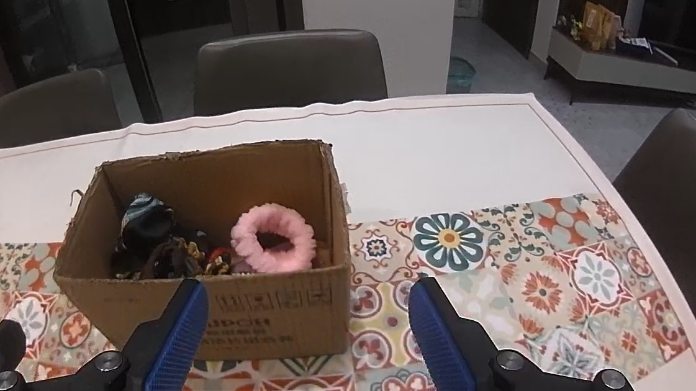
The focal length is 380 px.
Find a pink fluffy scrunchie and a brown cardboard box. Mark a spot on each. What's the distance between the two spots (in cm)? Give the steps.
Pink fluffy scrunchie: at (275, 220), depth ≈ 38.2 cm
Brown cardboard box: at (258, 314), depth ≈ 28.0 cm
Gap in the image plane ≈ 6.4 cm
Depth gap = 38.2 - 28.0 = 10.2 cm
Total distance = √(gap in the image plane² + depth gap²) = √(6.4² + 10.2²) = 12.0 cm
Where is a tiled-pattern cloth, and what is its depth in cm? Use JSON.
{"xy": [555, 275], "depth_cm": 38.6}
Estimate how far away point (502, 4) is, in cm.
278.4
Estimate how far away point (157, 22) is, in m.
3.203
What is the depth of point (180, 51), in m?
2.949
